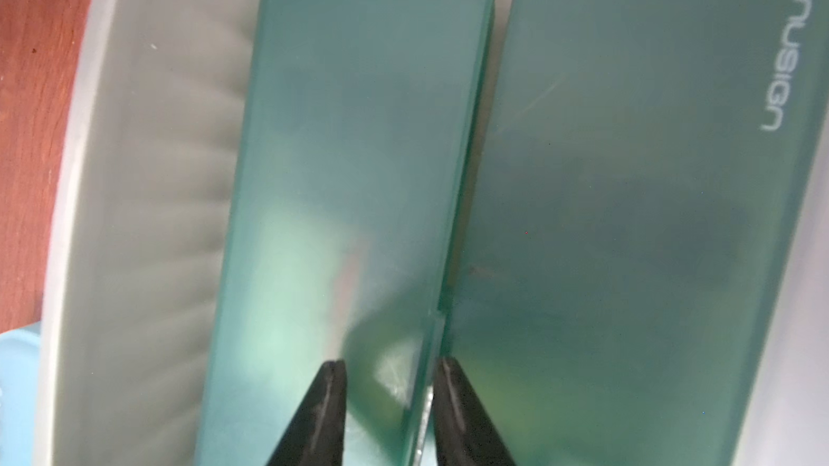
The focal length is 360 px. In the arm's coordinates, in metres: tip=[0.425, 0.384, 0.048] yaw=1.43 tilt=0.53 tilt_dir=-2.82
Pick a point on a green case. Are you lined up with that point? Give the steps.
Green case: at (372, 16)
Spot straight below the gripper: (398, 385)
Offset right in the image ≈ -0.007 m
Offset up in the image ≈ 0.093 m
Image right, in the arm's axes = (cos(yaw), sin(yaw)) = (cos(1.43), sin(1.43)) = (0.140, 0.990)
Image up, in the arm's axes = (-sin(yaw), cos(yaw)) = (-0.990, 0.140)
Move = offset right × image right + offset up × image up = -0.007 × (0.140, 0.990) + 0.093 × (-0.990, 0.140) = (-0.093, 0.006) m
Goal = tip + move = (0.425, 0.384) + (-0.093, 0.006) = (0.332, 0.390) m
Length of the move = √((-0.093)² + 0.006²) = 0.093 m
Lined up (within 0.02 m)? 0.093 ≥ 0.02, so no
